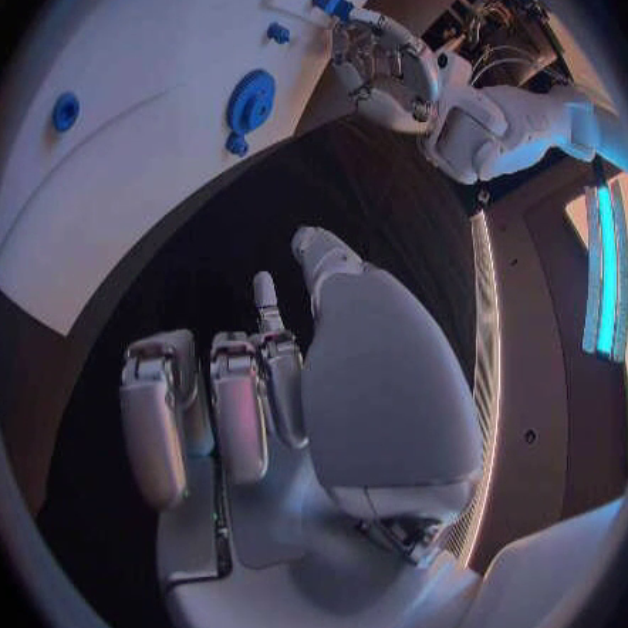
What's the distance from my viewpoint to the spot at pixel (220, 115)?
137 mm

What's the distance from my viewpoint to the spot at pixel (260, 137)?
223 mm

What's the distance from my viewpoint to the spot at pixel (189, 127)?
116 mm

